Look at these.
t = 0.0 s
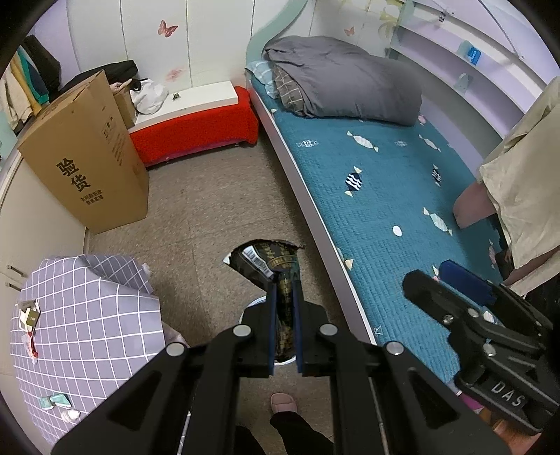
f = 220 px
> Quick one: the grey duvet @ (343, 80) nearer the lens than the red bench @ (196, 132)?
yes
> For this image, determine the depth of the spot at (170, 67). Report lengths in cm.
around 91.9 cm
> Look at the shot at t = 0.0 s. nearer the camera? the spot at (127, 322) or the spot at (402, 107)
the spot at (127, 322)
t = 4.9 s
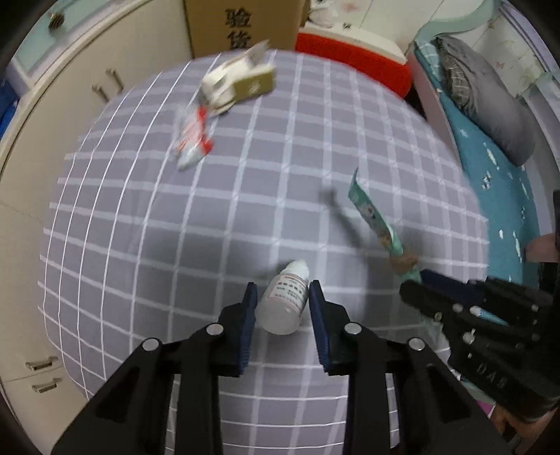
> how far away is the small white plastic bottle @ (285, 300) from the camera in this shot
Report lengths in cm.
around 10.1 cm
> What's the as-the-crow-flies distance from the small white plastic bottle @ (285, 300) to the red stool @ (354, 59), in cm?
around 135.6 cm
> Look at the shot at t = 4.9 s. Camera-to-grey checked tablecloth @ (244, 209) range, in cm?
around 17.1 cm
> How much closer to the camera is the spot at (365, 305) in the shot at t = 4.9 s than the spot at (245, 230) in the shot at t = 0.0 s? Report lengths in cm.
94.5 cm
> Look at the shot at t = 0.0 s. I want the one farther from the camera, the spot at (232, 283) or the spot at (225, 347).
the spot at (232, 283)
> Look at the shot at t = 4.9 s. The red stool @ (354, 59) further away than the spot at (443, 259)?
yes
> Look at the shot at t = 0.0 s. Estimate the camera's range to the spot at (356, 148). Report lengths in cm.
around 86.7 cm
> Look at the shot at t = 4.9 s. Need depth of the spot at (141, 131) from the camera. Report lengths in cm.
around 17.6 cm
